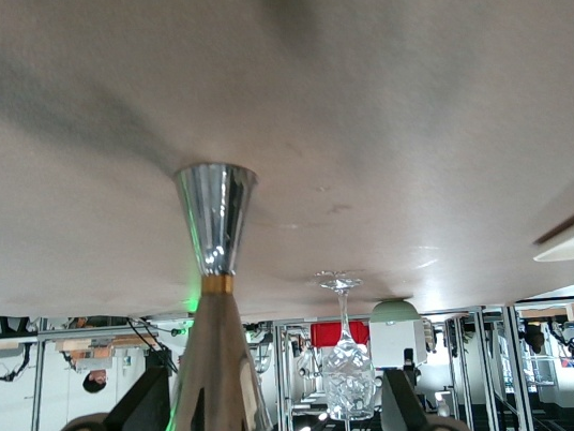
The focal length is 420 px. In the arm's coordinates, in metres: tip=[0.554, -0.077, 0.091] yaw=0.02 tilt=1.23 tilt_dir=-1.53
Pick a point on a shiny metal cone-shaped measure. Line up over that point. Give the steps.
Shiny metal cone-shaped measure: at (217, 396)
Where the gripper would land: (260, 163)
Error right in the image ≈ -0.022 m
Error up in the image ≈ 0.002 m
Image right, in the arm's axes = (cos(yaw), sin(yaw)) = (cos(0.02), sin(0.02)) = (1.000, 0.020)
Image up, in the arm's axes = (-sin(yaw), cos(yaw)) = (-0.020, 1.000)
Move = error right × image right + error up × image up = -0.022 × (1.000, 0.020) + 0.002 × (-0.020, 1.000) = (-0.022, 0.002) m
Target = tip + move = (0.554, -0.077) + (-0.022, 0.002) = (0.532, -0.075) m
Length of the move = √((-0.022)² + 0.002²) = 0.022 m
Lined up to begin with (within 0.02 m)? 0.022 ≥ 0.02, so no
